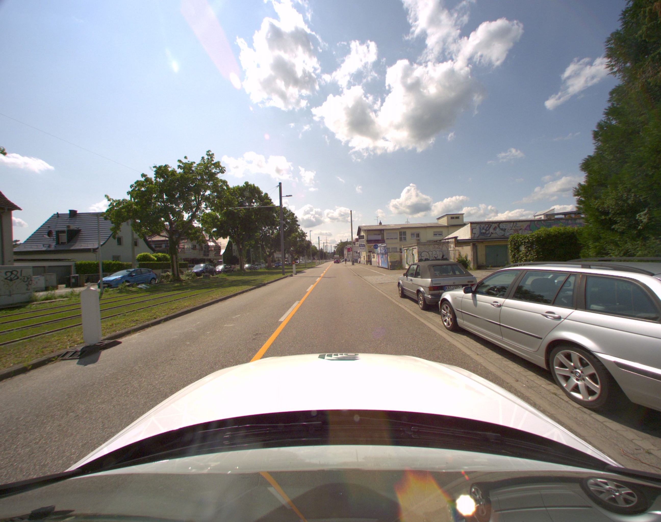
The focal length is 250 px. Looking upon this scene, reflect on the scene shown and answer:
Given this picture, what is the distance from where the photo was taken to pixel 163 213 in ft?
64.8

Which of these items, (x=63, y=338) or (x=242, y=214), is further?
(x=242, y=214)

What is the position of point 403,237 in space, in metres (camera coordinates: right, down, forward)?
(14.33, -4.54, 52.17)

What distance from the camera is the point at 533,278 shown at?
3499 millimetres

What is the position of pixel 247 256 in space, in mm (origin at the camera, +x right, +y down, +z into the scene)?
(-24972, -831, 70440)

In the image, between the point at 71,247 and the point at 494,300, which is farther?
the point at 71,247

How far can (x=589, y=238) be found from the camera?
28.9 ft

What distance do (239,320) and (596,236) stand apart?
12.1m

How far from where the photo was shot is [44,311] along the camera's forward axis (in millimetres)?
9941

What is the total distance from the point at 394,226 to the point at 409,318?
151ft

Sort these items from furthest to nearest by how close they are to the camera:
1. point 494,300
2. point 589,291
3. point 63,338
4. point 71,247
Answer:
point 71,247
point 63,338
point 494,300
point 589,291

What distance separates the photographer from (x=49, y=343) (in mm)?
5422

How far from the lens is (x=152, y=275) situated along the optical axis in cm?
2012

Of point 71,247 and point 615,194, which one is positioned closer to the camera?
point 615,194

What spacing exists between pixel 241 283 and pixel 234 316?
11.6m

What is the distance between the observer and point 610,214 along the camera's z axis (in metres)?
7.71

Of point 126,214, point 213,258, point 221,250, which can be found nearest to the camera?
point 126,214

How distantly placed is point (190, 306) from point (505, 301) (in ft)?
30.8

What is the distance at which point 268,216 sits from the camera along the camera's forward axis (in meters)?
36.6

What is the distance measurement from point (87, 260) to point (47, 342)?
110 ft

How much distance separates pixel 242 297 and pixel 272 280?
7.98 metres

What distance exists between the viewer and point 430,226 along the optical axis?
169 ft

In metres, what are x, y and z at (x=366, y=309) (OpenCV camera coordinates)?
(0.97, 1.50, 7.51)
